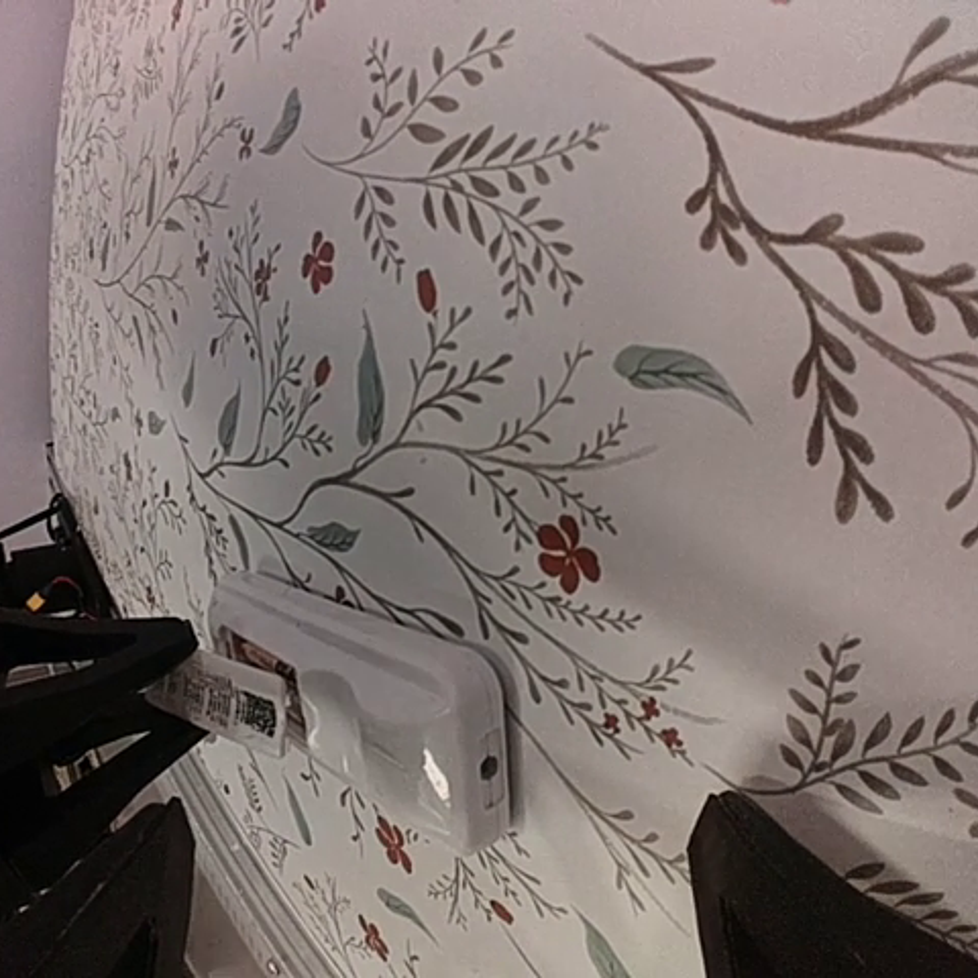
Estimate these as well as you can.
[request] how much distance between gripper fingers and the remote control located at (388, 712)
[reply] Close to 0.048 m.
